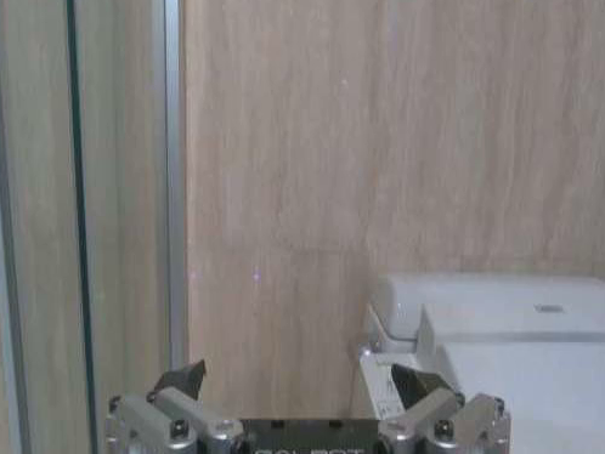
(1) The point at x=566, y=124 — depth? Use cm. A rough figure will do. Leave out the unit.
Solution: 80
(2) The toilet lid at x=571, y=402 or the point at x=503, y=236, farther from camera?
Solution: point at x=503, y=236
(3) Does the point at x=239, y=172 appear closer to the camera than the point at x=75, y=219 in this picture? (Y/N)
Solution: N
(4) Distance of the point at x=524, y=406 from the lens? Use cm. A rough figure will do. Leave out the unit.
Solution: 44
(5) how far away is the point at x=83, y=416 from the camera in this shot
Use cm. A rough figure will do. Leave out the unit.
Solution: 40
